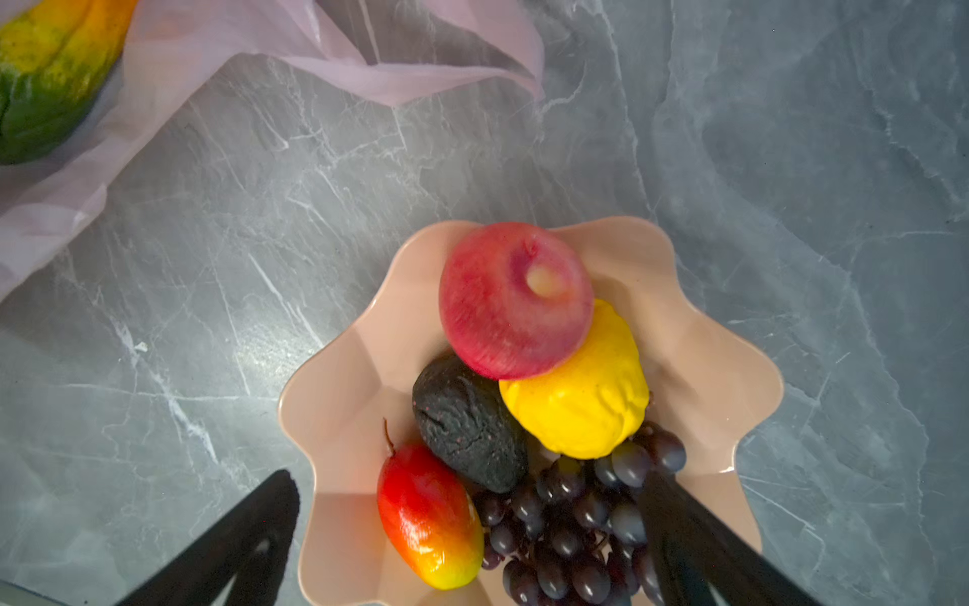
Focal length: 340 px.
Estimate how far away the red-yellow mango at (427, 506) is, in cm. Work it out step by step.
Actual size ≈ 4.5 cm
Edge pixels: (383, 529), (464, 489)
Apparent size = √((464 − 383)² + (529 − 489)²) = 90 px
Depth = focal length × actual size / apparent size = 340 × 4.5 / 90 = 17.0 cm
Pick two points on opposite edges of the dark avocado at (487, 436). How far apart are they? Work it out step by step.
Actual size ≈ 8.3 cm
Edge pixels: (417, 378), (527, 469)
Apparent size = √((527 − 417)² + (469 − 378)²) = 143 px
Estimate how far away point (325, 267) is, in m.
0.21
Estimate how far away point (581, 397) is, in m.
0.15
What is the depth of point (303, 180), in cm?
20.6
